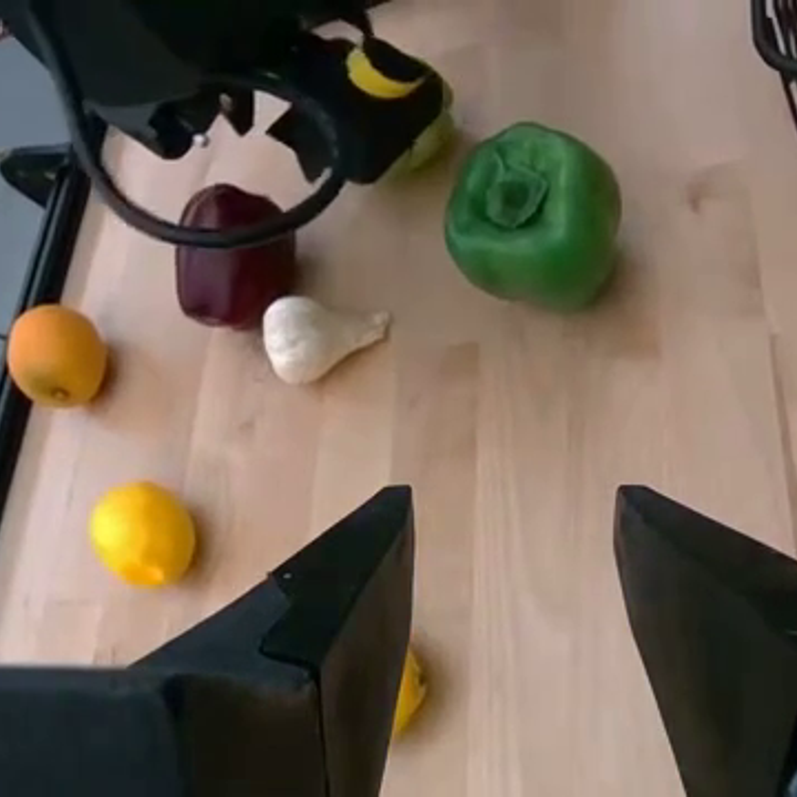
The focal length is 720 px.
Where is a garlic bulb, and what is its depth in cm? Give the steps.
Pixel: (315, 335)
Opposite edges: (264, 340), (375, 340)
Span in pixels = 375 - 264 = 111 px
Real span: about 6.1 cm
Depth = focal length * real span / span in pixels = 720 * 6.1 / 111 = 39.6 cm
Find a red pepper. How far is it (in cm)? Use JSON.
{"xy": [231, 280], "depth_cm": 41.1}
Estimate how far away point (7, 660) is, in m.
0.441
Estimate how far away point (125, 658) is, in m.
0.405
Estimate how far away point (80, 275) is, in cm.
55.1
